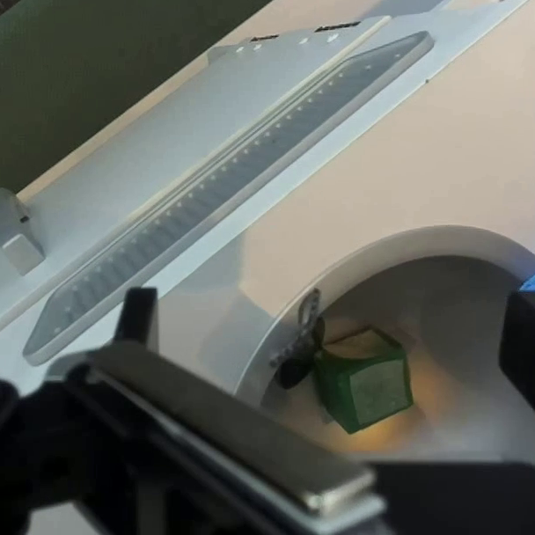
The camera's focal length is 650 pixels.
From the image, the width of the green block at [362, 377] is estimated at 42 mm.
